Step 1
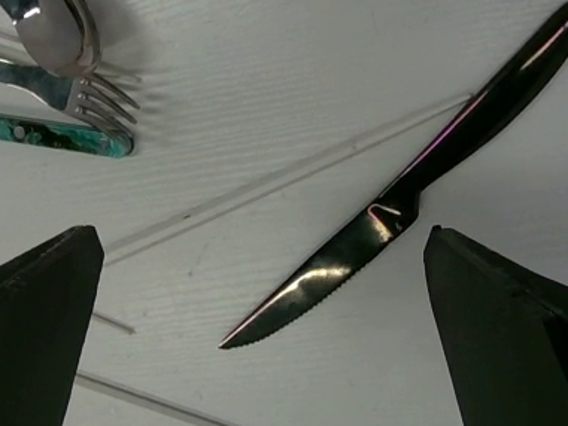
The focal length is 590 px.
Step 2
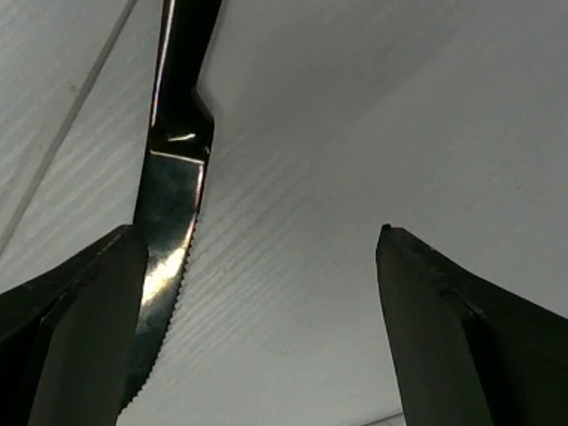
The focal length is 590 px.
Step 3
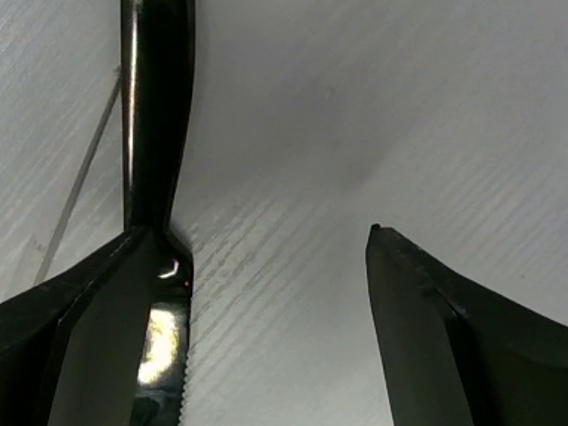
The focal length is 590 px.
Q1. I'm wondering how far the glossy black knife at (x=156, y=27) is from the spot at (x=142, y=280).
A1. Approx. 5.9 cm.

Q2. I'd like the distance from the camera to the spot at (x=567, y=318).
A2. Approx. 19.9 cm.

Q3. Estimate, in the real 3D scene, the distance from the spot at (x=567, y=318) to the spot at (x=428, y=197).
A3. Approx. 7.1 cm.

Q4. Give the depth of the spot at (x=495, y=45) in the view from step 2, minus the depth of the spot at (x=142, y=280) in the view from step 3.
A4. 3.4 cm.

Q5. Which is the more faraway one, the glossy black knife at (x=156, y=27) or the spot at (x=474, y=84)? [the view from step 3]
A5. The spot at (x=474, y=84).

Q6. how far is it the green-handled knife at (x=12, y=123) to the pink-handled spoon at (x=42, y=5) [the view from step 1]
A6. Approx. 6.5 cm.

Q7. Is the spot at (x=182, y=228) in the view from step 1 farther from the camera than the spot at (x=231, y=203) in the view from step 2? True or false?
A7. True.

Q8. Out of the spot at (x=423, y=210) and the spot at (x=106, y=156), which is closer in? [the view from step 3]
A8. The spot at (x=106, y=156).

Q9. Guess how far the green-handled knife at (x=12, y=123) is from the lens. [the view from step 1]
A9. Approx. 27.6 cm.

